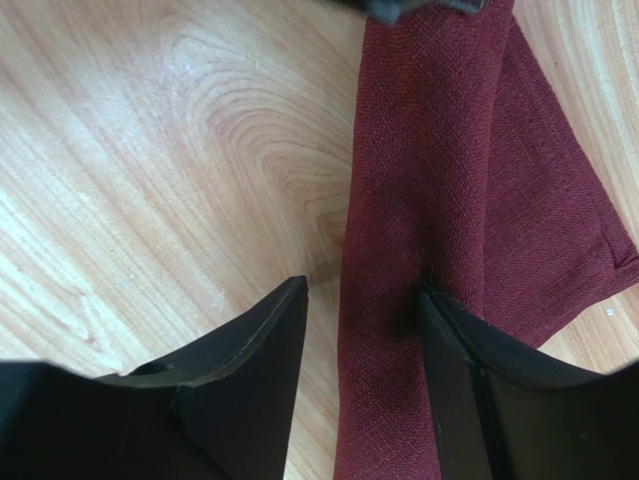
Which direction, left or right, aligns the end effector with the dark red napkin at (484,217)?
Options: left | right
right
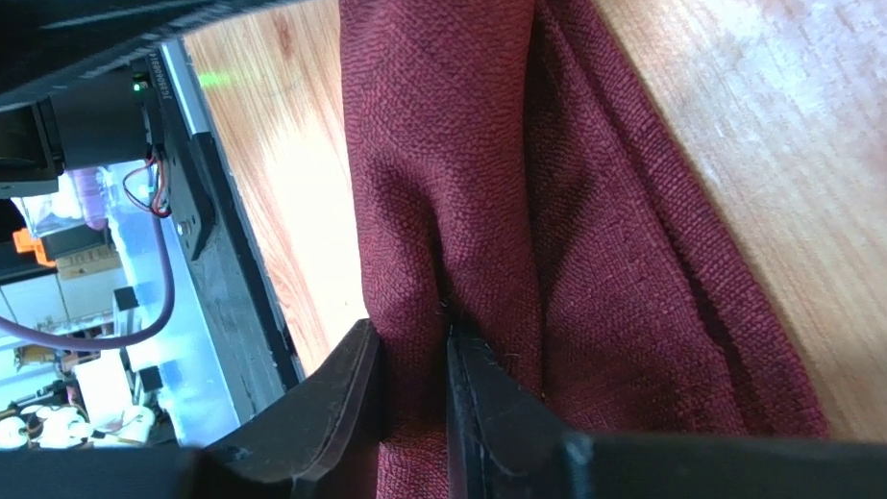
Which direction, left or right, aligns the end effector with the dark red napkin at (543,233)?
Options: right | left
right
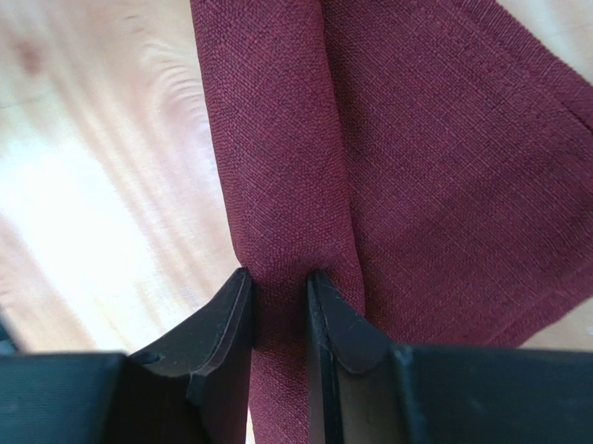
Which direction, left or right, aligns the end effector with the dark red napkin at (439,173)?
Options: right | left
right
